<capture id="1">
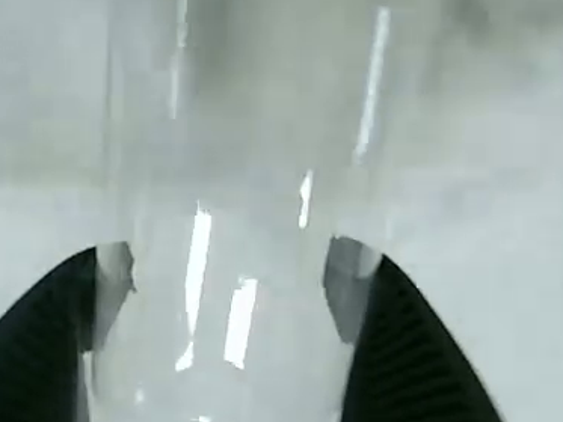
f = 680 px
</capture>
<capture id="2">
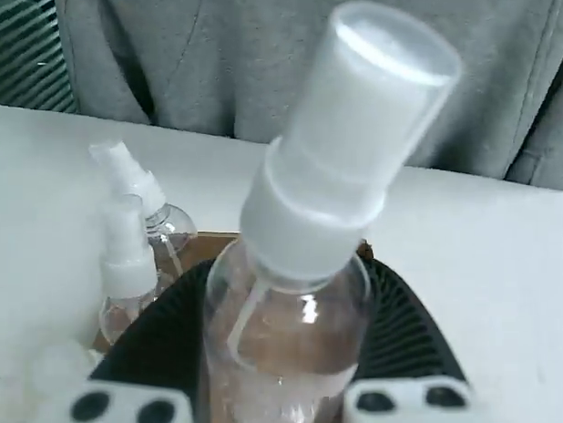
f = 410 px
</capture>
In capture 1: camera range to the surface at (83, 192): 16.0 cm
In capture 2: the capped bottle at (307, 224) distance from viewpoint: 7.8 cm
